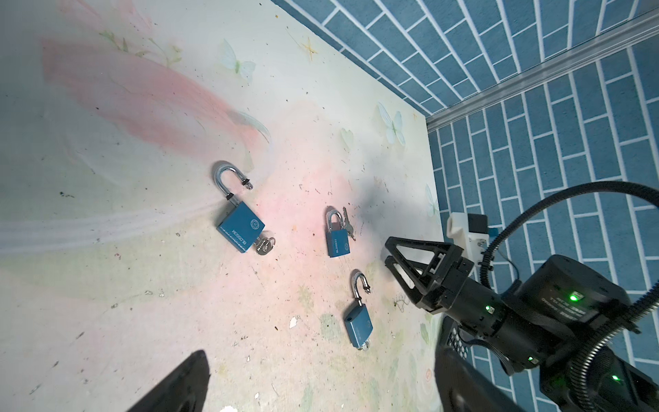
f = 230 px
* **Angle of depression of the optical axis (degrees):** 43
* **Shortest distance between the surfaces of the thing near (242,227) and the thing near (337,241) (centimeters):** 10.6
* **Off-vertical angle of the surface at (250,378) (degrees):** 90
